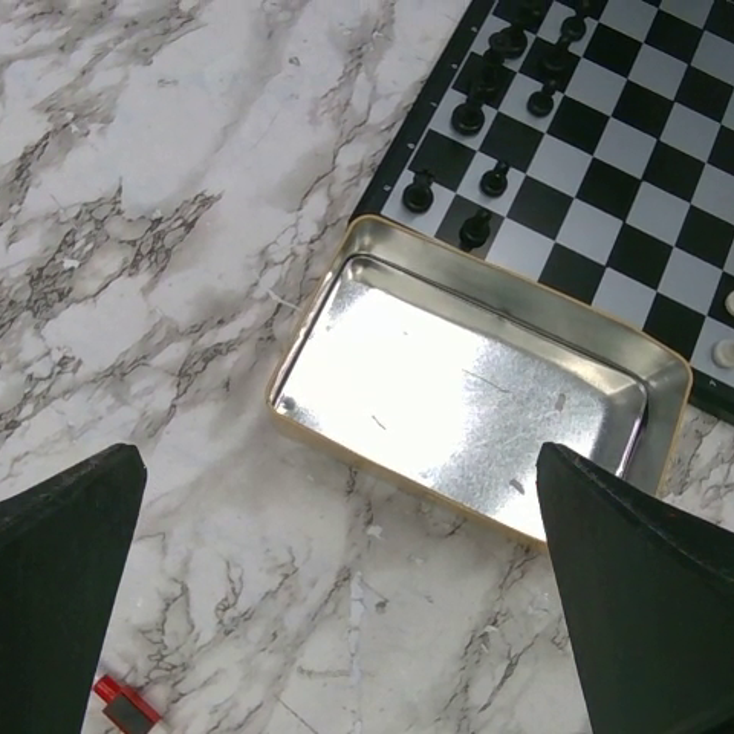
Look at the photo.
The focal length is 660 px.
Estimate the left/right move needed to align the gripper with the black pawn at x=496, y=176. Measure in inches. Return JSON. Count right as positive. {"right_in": 3.2}
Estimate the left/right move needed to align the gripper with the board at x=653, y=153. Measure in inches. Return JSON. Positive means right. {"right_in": 7.1}
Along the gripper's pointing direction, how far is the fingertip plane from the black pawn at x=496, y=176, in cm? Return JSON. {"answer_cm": 24.9}
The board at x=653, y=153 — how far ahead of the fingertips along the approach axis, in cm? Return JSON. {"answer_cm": 27.7}
